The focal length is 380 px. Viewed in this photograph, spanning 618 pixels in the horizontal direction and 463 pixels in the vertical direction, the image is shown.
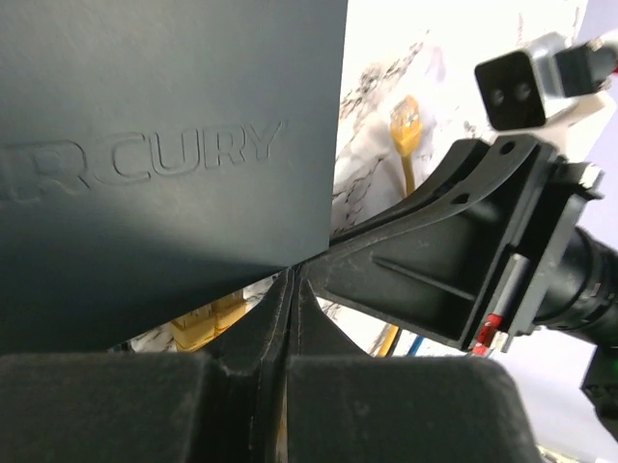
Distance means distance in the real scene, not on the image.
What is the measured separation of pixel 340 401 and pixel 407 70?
213 millimetres

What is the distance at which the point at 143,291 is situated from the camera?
104 mm

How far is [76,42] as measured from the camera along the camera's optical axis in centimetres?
7.4

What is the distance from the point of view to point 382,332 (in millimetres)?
300

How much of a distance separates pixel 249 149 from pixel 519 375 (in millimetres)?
787

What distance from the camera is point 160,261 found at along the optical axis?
10.6cm

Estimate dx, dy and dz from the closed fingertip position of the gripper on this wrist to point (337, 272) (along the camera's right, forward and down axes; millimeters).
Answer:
(18, 15, -3)

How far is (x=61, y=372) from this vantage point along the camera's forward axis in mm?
32

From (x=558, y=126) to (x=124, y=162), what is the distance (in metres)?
0.20

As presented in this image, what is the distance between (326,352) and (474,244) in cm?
12.5

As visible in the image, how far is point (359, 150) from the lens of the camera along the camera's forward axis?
19.9 centimetres

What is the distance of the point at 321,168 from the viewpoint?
0.14 metres

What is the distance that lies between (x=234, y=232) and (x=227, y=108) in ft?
0.13

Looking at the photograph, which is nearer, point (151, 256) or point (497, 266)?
point (151, 256)

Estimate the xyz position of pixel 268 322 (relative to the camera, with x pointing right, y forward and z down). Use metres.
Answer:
(-0.010, 0.091, 0.021)

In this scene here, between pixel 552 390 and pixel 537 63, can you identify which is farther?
pixel 552 390

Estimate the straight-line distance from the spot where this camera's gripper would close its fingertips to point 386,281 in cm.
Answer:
4.5

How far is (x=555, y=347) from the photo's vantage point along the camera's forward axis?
2.139 feet

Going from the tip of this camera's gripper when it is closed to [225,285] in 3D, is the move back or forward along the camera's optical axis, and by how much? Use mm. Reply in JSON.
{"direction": "back", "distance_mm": 22}

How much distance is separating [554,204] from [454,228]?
0.04 metres

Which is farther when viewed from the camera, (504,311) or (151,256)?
(504,311)

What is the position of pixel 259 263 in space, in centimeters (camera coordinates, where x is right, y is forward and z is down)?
(-1.9, 13.6, 1.0)

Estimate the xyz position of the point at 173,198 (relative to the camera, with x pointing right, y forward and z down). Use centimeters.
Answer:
(-3.7, 10.2, -1.0)

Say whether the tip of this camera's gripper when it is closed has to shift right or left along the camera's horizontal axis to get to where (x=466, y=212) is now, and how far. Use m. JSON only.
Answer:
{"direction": "right", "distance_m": 0.075}

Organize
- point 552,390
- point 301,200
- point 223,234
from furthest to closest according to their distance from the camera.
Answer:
point 552,390
point 301,200
point 223,234

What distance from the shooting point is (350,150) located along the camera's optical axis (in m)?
0.19

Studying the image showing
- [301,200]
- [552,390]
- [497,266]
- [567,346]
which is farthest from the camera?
[552,390]
